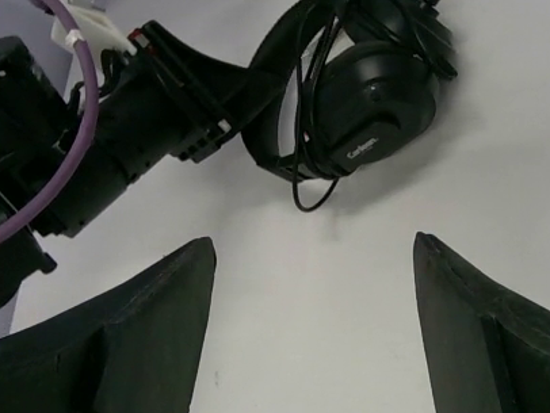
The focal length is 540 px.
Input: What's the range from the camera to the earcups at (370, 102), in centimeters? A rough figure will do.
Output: 31cm
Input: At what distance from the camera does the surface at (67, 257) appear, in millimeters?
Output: 683mm
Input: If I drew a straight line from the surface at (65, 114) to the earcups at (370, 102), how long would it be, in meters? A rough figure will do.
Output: 0.18m
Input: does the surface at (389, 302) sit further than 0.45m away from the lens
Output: no
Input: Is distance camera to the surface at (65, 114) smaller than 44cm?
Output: yes
